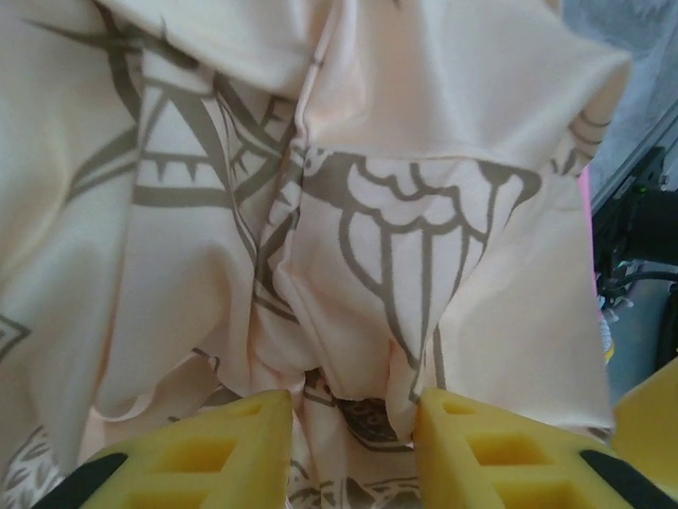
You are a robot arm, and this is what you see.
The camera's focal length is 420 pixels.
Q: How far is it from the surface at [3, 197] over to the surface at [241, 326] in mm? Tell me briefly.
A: They're about 55 mm apart.
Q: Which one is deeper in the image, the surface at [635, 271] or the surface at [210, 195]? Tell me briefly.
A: The surface at [635, 271] sits farther back.
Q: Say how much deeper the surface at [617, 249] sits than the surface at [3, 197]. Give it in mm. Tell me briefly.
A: It's 277 mm deeper.
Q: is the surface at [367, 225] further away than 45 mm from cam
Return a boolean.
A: true
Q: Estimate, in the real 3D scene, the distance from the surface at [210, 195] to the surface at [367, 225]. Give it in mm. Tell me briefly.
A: Looks like 31 mm.
